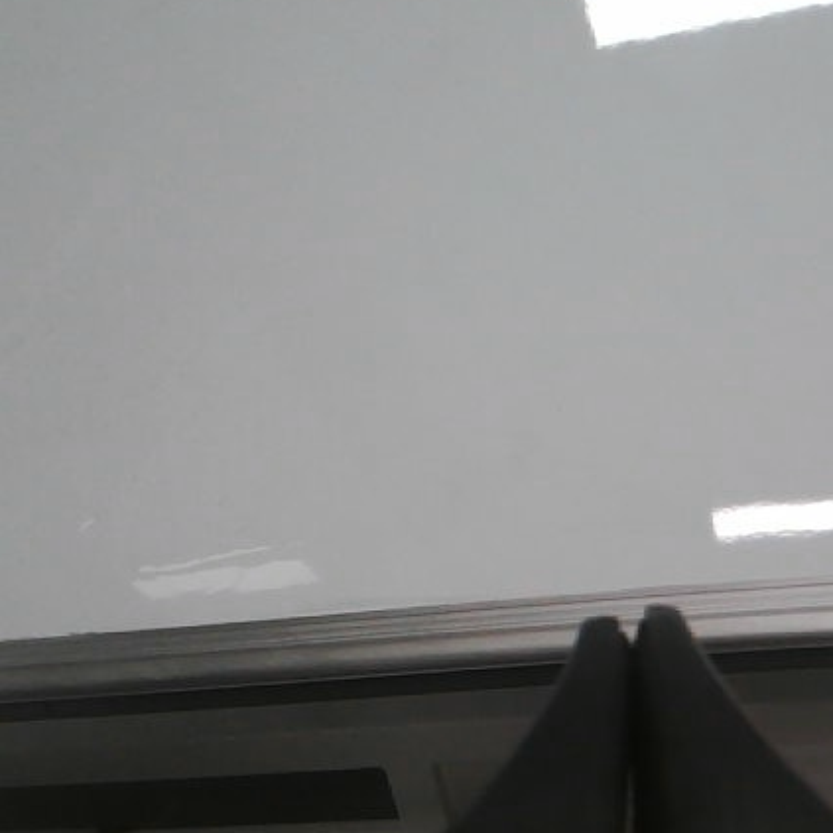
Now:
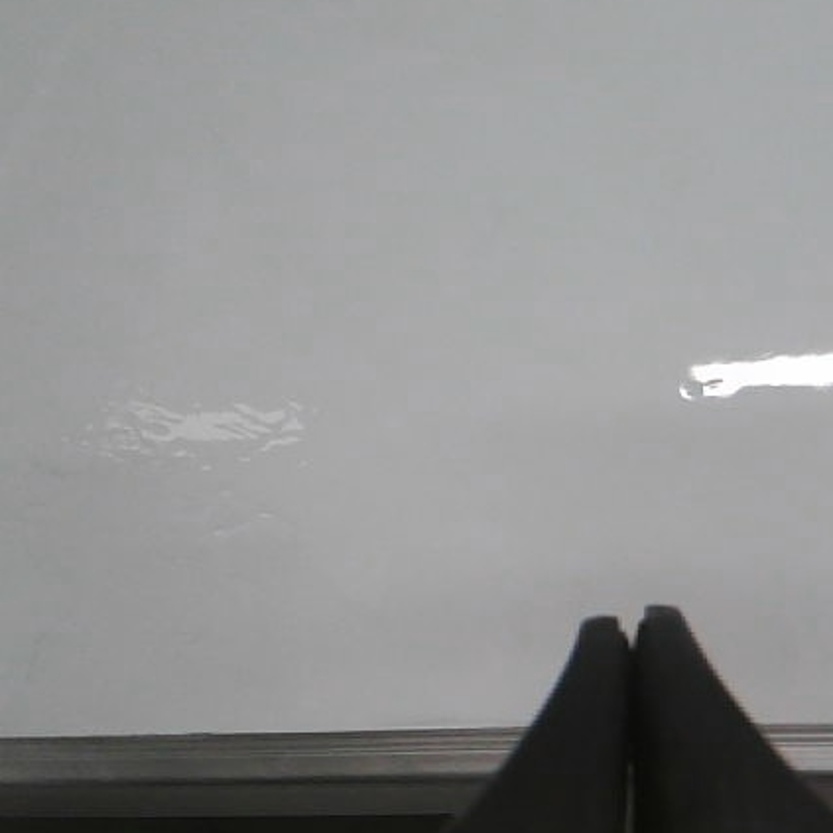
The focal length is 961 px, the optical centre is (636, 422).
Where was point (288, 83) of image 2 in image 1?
out of view
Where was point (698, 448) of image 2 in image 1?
[657, 274]
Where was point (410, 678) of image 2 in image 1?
[329, 553]
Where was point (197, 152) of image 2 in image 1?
[145, 17]
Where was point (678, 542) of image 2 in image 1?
[636, 379]
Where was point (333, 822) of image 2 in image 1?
[247, 796]
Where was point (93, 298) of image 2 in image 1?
[24, 165]
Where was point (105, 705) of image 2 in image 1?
out of view
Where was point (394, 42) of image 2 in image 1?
out of view
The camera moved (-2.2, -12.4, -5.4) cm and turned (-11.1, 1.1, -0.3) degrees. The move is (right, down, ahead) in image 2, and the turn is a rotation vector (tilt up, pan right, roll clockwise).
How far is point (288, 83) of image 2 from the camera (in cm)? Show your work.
Match in image 1: out of view, so can't triangulate
Estimated depth ~ 39.4 cm
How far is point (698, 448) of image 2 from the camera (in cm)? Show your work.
Match in image 1: (657, 274)
Lens distortion: small
Without the rotation = (657, 274) rotated by (11.1, -1.1, 0.3) degrees = (640, 75)
Shift in y = 75 - 448 = -373 px
Pixels from centre = 75 - 422 = -347 px
Depth = (focal length * move down - pixels from centre * move ahead) / shift = (961 * (-12.4) - (-347) * (-5.4)) / (-373) = (-11916.4 - 1873.8) / (-373) = -13790.2 / (-373) = 37.0 cm
